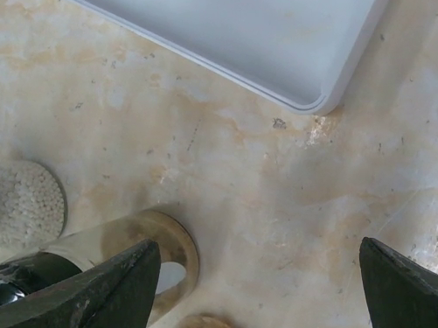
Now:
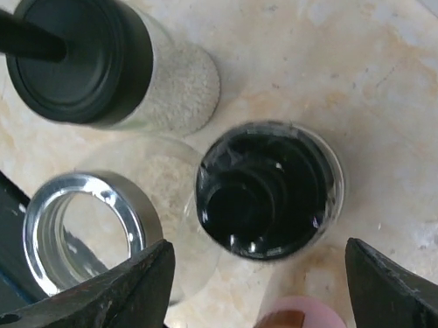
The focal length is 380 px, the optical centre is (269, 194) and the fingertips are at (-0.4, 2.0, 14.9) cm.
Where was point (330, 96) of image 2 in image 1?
[152, 172]
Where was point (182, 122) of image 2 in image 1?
[27, 241]
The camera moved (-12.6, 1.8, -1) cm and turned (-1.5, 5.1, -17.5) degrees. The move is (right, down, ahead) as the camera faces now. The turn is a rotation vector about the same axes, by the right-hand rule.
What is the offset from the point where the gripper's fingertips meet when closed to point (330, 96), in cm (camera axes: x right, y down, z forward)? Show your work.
Same point in image 1: (152, 172)
Lens distortion: small
Corrected for the turn = (152, 172) rotated by (1.5, -5.1, 17.5) degrees = (128, 121)
Shift in x = 128 - 330 = -202 px
Pixels from centre = 128 - 269 = -141 px
Depth = (focal length * move right - pixels from centre * move ahead) / shift = (380 * (-12.6) - (-141) * (-1)) / (-202) = (-4788 - 141) / (-202) = -4929 / (-202) = 24.4 cm
Right of the camera = (x - centre x) * depth / focal length = (330 - 269) * 24.4 / 380 = 3.9 cm
Down from the camera = (y - centre y) * depth / focal length = (96 - 194) * 24.4 / 380 = -6.3 cm
Offset = (right, down, depth) - fingertips = (3.9, -6.3, 24.4) - (-0.4, 2.0, 14.9) = (4.3, -8.3, 9.5) cm
Between the fingers? no
